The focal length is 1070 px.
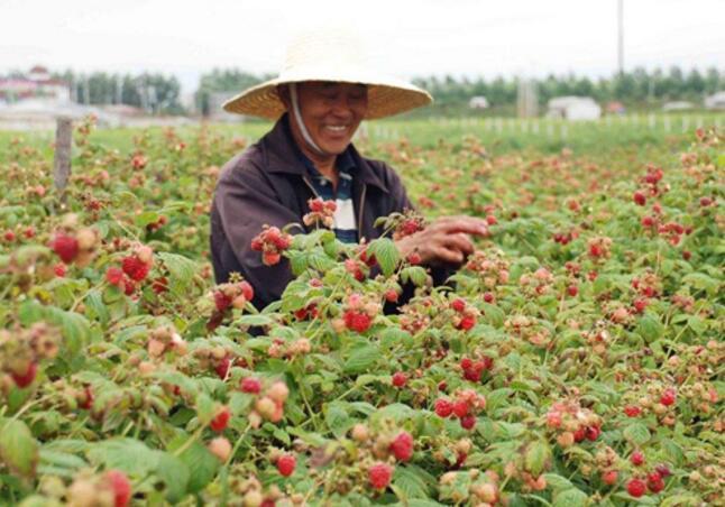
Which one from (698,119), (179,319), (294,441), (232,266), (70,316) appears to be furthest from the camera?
(698,119)

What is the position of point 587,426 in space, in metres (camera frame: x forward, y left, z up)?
(2.04, -0.43, -0.33)

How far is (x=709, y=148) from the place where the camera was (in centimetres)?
518

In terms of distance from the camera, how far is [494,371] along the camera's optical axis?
2.38 meters

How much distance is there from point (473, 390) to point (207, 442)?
644 mm

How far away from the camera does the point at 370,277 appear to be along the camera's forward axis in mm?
3264

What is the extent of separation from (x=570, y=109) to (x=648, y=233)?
68.2 metres

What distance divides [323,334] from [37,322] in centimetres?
86

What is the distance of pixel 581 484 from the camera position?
2281 millimetres

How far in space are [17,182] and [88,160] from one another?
74 cm

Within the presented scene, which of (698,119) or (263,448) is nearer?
(263,448)

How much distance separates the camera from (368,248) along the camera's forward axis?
2338mm

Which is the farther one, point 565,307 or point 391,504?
point 565,307

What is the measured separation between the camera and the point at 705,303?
3.36 m

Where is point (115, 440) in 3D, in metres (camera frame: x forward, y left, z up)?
(1.44, 0.33, -0.25)

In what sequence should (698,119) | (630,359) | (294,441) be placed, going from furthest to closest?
(698,119) → (630,359) → (294,441)

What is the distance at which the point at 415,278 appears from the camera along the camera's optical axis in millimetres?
2424

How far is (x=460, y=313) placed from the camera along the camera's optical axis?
228cm

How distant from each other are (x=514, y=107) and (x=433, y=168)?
64786mm

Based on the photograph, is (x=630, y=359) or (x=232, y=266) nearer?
(x=630, y=359)

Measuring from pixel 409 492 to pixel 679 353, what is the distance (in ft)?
4.18

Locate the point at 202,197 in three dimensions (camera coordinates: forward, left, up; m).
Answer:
(5.86, 0.87, 0.30)

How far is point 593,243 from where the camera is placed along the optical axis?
3277 mm
